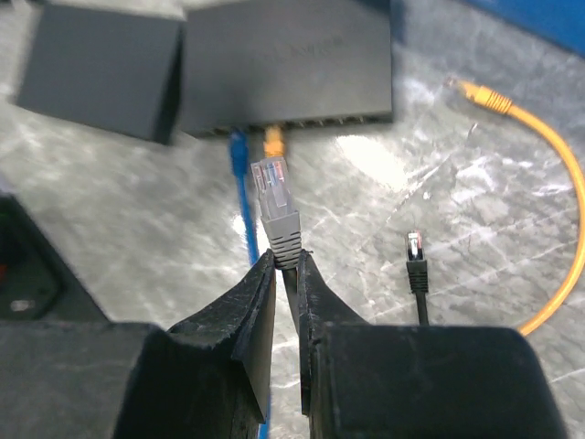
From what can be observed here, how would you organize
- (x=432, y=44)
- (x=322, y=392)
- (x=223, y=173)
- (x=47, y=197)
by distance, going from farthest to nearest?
(x=47, y=197), (x=223, y=173), (x=432, y=44), (x=322, y=392)

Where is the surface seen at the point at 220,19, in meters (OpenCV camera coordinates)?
(-0.060, -0.151, 0.273)

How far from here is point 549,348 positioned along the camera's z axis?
22.5 cm

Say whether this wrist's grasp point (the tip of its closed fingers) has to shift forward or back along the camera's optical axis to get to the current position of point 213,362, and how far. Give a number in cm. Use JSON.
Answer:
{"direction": "back", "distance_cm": 10.2}

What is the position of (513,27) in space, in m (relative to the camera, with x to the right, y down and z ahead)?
(0.146, -0.129, 0.243)

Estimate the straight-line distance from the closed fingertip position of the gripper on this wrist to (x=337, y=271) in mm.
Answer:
120

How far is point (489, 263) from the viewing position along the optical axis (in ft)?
0.777

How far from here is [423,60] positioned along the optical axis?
0.257 meters

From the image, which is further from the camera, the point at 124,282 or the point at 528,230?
the point at 124,282

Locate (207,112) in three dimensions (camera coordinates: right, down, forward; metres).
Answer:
(-0.070, -0.080, 0.272)

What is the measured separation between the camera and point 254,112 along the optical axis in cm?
26.1

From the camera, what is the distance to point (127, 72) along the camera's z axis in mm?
297

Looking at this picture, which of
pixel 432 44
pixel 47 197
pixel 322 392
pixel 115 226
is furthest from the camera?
pixel 47 197

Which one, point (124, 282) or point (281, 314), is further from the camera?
point (124, 282)

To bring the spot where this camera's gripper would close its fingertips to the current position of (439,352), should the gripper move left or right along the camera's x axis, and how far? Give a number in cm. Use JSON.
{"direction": "right", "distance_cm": 1.8}

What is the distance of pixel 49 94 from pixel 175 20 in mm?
138

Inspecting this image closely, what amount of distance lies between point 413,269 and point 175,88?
0.768 ft

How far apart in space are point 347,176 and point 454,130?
0.080 metres

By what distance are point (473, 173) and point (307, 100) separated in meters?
0.124

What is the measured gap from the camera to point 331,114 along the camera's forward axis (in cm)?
24.6

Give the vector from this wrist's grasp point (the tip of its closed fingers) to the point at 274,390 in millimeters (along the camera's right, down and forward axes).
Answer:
(-1, 26, -58)

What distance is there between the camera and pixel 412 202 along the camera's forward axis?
0.252 metres

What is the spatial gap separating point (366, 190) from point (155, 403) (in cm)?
24.0

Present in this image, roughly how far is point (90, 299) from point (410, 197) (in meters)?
0.286

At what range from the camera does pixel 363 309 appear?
10.08 inches

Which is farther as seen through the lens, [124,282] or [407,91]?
[124,282]

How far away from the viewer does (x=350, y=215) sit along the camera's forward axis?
0.263 meters
